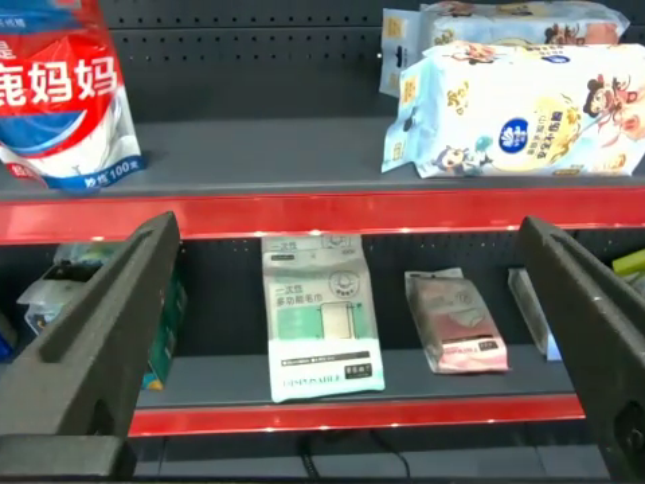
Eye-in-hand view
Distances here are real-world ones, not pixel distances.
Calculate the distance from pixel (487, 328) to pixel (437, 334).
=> 8.6 cm
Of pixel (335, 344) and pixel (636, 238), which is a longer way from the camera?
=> pixel (636, 238)
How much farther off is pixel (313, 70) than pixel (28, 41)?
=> 27.2 cm
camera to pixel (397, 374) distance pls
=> 71.4 cm
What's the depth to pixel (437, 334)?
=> 73.3 cm
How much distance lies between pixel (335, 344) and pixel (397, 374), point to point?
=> 11.9 cm
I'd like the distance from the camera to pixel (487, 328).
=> 74.0 cm
